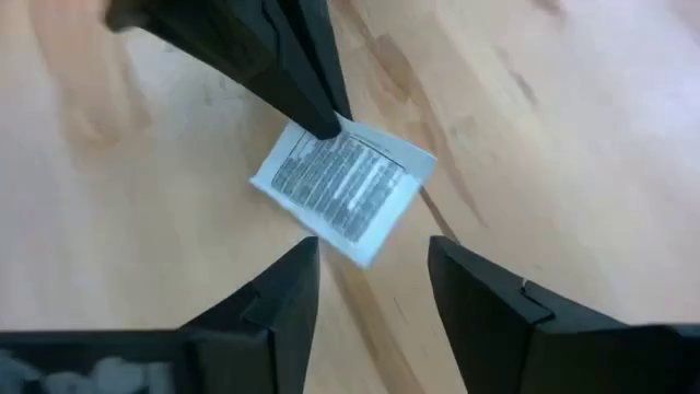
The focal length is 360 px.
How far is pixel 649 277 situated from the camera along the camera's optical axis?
0.117 m

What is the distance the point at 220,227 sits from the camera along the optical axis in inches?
5.68

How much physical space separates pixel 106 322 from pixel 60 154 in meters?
0.082

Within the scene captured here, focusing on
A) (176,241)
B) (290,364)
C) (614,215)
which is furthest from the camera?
(176,241)

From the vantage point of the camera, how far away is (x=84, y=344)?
33mm

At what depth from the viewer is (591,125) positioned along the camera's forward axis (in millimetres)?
131

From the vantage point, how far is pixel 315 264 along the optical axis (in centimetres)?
9.5

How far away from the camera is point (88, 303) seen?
14.5cm

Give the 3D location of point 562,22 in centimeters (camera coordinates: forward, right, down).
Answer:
(14.2, 8.6, -6.9)

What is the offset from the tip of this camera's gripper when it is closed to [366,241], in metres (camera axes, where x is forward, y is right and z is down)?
(0.024, -0.004, -0.002)

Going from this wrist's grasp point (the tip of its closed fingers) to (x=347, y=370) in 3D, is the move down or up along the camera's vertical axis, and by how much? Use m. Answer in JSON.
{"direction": "down", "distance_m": 0.043}

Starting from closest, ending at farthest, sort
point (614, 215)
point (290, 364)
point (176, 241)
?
point (290, 364) < point (614, 215) < point (176, 241)

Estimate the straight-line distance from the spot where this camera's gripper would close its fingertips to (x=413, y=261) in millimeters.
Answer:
25

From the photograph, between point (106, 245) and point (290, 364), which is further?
point (106, 245)

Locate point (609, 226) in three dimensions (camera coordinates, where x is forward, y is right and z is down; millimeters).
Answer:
(123, 90, 10)

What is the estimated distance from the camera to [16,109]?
174 millimetres

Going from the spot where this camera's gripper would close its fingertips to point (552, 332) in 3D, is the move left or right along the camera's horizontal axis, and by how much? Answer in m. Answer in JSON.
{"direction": "right", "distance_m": 0.022}

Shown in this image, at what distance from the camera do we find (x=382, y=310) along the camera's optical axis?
5.04 inches

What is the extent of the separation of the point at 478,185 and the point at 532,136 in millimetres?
28

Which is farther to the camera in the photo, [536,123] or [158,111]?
[158,111]

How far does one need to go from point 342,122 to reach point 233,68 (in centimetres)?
4.2

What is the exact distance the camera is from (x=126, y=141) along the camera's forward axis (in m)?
0.160

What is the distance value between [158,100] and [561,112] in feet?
0.559

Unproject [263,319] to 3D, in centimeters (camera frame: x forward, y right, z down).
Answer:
(6.1, -1.5, 2.1)

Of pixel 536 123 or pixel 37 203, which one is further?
pixel 37 203

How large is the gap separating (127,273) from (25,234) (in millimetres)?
56

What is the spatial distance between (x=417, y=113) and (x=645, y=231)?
0.089m
